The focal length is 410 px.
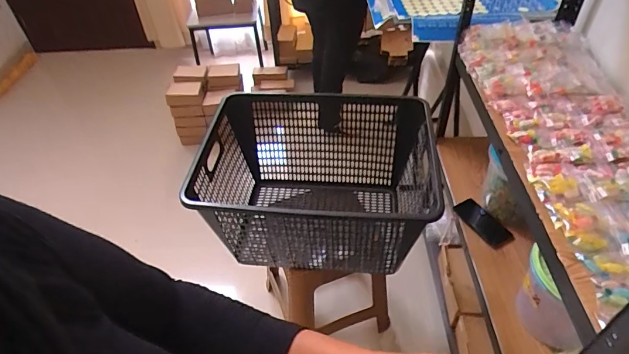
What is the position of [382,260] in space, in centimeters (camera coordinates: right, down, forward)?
(16.3, 20.1, 99.9)

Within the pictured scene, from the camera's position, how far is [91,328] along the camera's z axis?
0.244 meters

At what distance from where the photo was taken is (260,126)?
1.193 metres

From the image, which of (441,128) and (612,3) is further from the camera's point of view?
(441,128)

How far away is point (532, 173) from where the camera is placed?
79.1 centimetres

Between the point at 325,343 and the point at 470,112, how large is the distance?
5.759 feet

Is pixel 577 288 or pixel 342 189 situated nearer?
pixel 577 288

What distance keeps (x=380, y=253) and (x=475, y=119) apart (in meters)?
1.164

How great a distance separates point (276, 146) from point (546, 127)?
705 millimetres

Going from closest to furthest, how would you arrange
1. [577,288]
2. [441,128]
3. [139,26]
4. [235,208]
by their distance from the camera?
[577,288]
[235,208]
[441,128]
[139,26]

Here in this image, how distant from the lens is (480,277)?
111.2cm

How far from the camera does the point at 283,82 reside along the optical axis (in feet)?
7.457

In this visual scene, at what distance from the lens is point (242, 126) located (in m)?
1.193

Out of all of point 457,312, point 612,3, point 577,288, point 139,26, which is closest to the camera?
point 577,288

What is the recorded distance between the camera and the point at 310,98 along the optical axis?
3.656 feet

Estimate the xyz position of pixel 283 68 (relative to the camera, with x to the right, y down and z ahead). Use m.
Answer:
(-0.181, -0.625, 2.398)

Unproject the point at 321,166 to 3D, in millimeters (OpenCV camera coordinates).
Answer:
(21, -32, 1274)

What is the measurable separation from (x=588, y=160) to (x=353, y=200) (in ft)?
2.118

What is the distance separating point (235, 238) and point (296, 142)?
0.373 metres

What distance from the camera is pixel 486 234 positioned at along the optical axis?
1.156 metres

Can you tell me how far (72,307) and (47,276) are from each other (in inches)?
0.90

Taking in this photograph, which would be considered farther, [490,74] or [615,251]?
[490,74]

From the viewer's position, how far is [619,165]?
0.783 meters
